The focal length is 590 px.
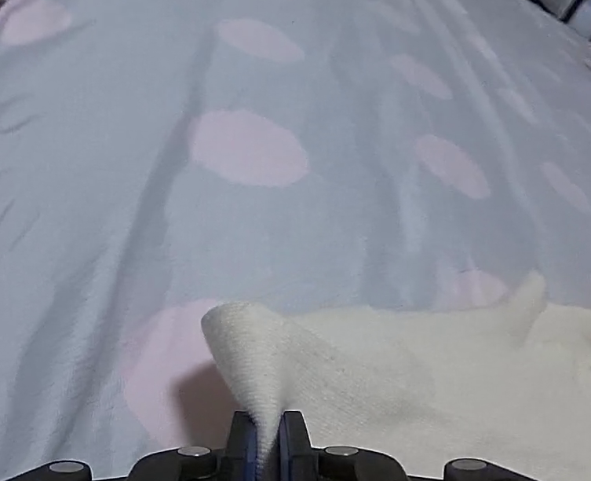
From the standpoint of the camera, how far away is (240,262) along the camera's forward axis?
10.34 inches

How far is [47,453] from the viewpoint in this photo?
0.165 meters

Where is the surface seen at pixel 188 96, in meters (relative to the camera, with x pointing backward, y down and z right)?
(-0.337, -0.087, -0.063)

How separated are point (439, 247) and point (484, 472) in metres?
0.265

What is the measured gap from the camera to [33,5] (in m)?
0.337

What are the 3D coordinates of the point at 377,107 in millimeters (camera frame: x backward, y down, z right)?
(-447, -105, 65)

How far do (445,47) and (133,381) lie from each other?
58.9cm

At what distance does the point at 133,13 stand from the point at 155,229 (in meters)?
0.212

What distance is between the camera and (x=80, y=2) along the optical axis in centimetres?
36.5

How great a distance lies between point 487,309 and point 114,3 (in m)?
0.323

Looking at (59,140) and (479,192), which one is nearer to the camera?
(59,140)

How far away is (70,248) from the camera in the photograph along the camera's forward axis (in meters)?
0.223

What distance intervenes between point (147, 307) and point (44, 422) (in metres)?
0.066

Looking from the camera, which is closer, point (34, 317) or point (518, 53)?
point (34, 317)

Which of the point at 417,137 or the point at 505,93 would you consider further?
the point at 505,93

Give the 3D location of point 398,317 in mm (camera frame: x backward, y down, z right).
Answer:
(-269, 36, 48)

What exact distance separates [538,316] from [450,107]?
264 mm

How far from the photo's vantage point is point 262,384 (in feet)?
0.512

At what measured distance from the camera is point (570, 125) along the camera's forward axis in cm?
71.7

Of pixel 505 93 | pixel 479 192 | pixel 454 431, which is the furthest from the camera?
pixel 505 93

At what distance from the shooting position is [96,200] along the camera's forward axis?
0.815 ft

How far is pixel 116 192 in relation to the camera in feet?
0.839

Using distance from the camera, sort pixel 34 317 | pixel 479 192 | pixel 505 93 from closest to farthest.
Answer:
pixel 34 317, pixel 479 192, pixel 505 93
